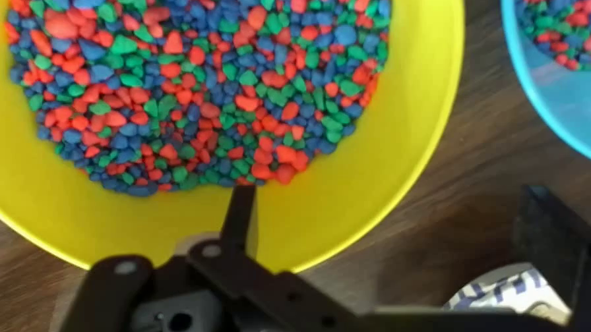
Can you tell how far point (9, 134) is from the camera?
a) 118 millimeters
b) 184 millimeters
b

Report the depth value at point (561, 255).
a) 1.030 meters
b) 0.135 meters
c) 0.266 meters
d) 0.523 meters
b

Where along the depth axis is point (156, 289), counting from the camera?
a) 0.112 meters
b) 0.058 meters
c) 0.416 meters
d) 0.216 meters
a

